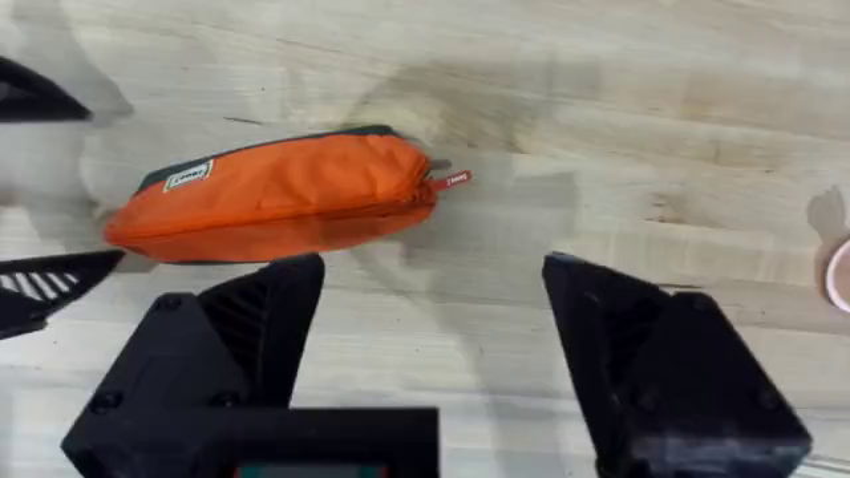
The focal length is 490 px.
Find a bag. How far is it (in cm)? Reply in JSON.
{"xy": [270, 201], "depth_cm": 32.2}
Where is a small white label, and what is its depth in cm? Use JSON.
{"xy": [199, 171], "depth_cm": 35.5}
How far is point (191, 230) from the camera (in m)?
0.317
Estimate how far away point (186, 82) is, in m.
0.383
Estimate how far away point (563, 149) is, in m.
0.416
